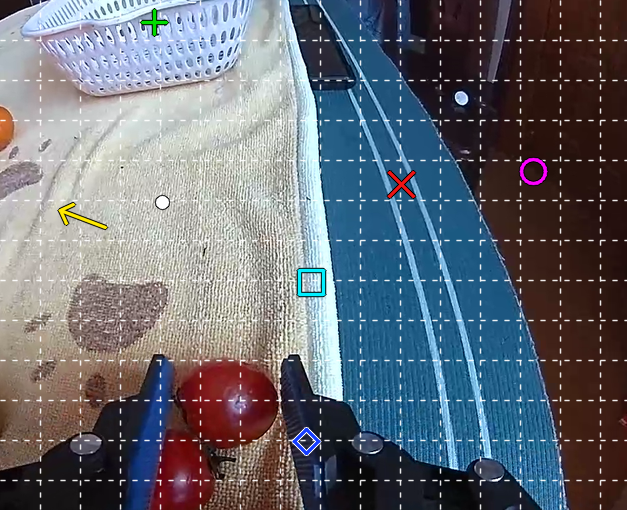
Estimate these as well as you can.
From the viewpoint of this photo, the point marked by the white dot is 18.5 cm away.
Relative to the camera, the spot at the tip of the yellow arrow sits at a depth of 18.1 cm.
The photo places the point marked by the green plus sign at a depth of 18.9 cm.
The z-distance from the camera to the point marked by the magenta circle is 133.7 cm.
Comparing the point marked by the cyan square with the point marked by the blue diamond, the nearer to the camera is the point marked by the blue diamond.
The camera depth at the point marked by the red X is 20.6 cm.
